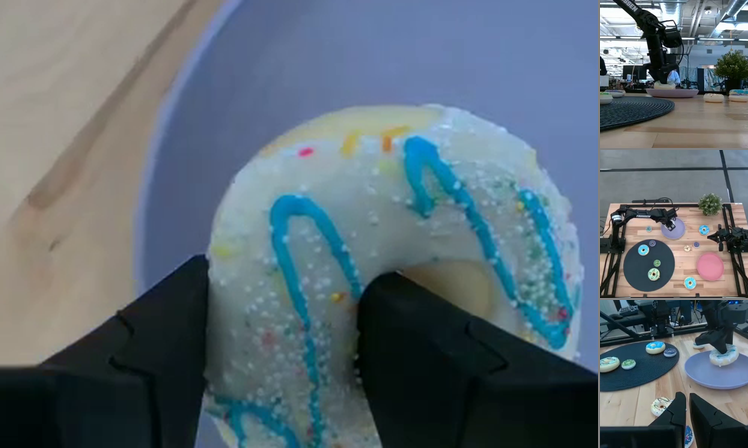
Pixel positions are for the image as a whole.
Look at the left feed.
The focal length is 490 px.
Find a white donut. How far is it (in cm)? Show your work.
Position in the image: (401, 265)
Edges: (210, 281), (582, 281)
Apparent size = 582 - 210 = 372 px
Real size ~ 6.9 cm
Depth = focal length * real size / apparent size = 490 * 6.9 / 372 = 9.1 cm
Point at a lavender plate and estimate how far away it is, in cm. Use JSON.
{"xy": [597, 54], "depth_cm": 12.4}
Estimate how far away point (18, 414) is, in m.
0.035
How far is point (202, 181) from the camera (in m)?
0.124
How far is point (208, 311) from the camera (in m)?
0.093
